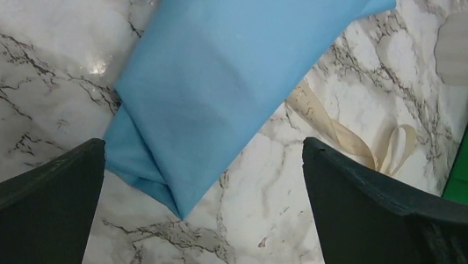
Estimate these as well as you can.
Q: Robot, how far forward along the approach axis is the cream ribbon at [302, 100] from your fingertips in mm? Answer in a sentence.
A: The gripper's remaining advance to be level with the cream ribbon at [302, 100] is 83 mm.
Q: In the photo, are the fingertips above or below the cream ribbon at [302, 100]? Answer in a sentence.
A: The fingertips appear below the cream ribbon at [302, 100] in the photo.
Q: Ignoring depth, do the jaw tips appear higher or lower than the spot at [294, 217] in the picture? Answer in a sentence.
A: In the picture, the jaw tips appear higher than the spot at [294, 217].
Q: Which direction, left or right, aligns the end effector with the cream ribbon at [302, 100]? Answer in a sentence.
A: To reach the cream ribbon at [302, 100], the hand has to go right.
